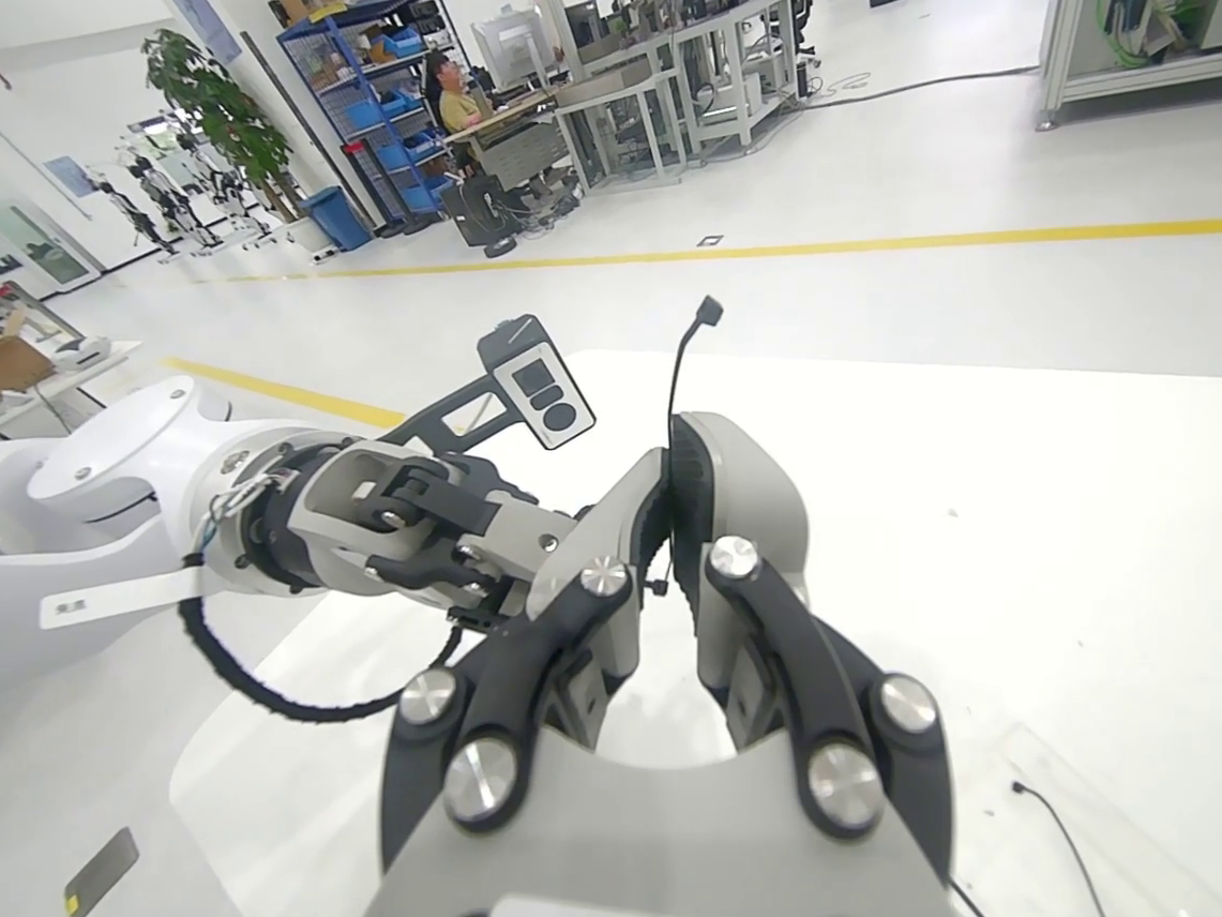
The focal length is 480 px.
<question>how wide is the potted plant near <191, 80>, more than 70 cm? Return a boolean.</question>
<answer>false</answer>
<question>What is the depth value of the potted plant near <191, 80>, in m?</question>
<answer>Looks like 3.884 m.</answer>
